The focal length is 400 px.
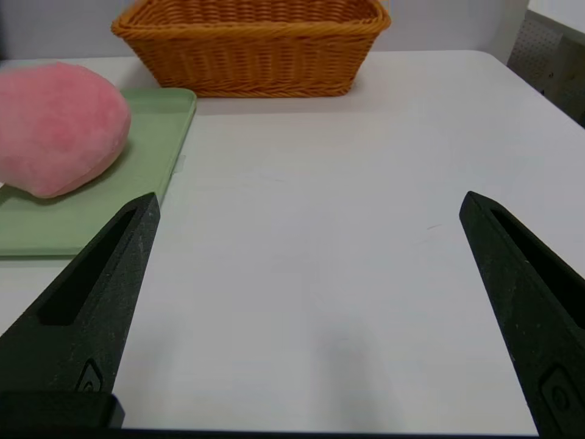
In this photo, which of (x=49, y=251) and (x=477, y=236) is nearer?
(x=477, y=236)

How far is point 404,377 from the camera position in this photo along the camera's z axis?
0.204m

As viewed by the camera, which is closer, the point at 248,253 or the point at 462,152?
the point at 248,253

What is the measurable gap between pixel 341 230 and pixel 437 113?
22.5cm

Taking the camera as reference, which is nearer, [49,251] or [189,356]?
[189,356]

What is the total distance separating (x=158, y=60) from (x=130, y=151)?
0.120m

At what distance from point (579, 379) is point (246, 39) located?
15.72 inches

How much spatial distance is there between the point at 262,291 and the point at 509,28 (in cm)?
56.9

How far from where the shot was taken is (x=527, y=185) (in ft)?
1.091

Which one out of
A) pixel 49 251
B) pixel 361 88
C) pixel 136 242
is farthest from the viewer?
pixel 361 88

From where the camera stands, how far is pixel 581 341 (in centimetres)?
7.1

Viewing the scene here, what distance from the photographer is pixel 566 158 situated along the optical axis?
14.40 inches

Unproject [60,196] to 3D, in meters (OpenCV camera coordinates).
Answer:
(-0.191, -0.019, 0.316)

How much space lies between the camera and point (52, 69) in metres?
0.295

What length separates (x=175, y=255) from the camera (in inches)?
10.61

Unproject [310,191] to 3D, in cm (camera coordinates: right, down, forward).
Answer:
(1.4, -2.3, 32.6)

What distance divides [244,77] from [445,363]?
14.09 inches

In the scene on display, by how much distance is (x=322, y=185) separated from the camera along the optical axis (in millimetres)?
332

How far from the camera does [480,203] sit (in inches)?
4.42

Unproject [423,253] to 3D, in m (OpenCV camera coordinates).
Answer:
(0.088, 0.023, 0.272)

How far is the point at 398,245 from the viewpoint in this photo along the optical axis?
10.95 inches

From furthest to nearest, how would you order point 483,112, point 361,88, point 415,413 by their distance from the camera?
point 361,88 > point 483,112 > point 415,413

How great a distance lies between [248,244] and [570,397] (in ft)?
0.724
